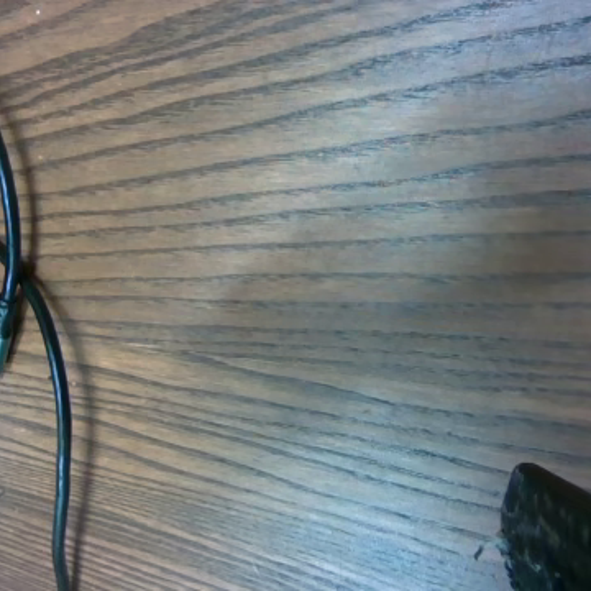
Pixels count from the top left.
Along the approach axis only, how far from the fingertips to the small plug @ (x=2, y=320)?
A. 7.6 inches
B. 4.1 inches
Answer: B
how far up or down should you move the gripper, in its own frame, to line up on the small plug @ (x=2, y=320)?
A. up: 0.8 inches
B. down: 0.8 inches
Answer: B
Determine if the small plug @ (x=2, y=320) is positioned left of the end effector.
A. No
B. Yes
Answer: B
